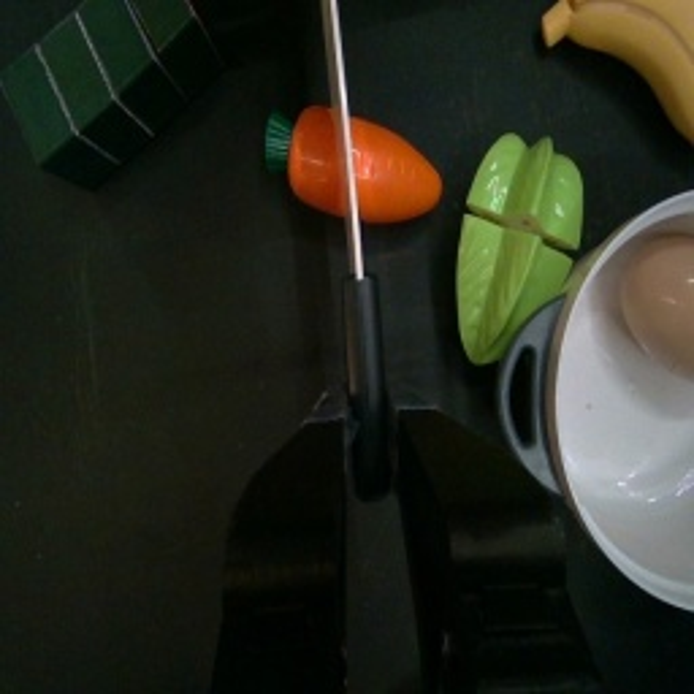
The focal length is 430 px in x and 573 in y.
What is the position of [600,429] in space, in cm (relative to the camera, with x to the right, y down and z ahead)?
(12.1, 3.0, 20.4)

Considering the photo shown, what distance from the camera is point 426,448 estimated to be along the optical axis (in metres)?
0.094

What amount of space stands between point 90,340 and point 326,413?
0.570ft

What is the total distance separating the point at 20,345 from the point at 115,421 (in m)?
0.062

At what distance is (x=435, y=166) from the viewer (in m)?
0.210

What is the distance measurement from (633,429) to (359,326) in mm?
161

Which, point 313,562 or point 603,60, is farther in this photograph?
point 603,60

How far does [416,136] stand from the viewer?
21.1 centimetres

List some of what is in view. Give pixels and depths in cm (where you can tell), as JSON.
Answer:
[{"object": "blade", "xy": [348, 153]}, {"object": "dark green cube", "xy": [104, 82], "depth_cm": 18.6}]

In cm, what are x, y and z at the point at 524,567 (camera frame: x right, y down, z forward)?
(3.0, 2.8, 7.2)

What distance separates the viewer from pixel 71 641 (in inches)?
8.77

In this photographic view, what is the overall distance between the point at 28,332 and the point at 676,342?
1.025 ft

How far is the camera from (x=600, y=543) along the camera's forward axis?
153 mm

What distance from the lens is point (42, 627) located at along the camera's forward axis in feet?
0.734

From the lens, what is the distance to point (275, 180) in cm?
21.9

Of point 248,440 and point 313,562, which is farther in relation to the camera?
point 248,440

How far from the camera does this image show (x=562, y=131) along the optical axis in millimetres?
205

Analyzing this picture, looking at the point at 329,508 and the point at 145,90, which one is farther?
the point at 145,90
